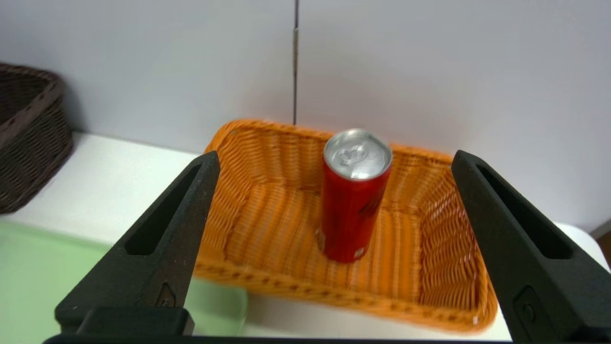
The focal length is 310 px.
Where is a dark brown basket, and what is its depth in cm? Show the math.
Location: (35, 130)
Endpoints: (36, 69), (36, 193)
Size in the image = 193 - 69 = 124 px
Actual size ≈ 15.8 cm
Distance = focal length · actual size / size in the image = 310 · 15.8 / 124 = 39.5 cm
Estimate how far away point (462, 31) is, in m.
0.26
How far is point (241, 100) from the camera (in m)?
0.37
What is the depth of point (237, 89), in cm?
36.0
